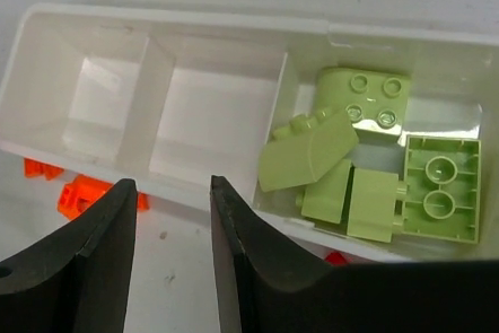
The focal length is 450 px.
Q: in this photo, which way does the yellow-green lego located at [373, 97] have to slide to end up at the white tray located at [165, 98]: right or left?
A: left
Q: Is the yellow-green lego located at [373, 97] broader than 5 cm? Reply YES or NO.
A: NO
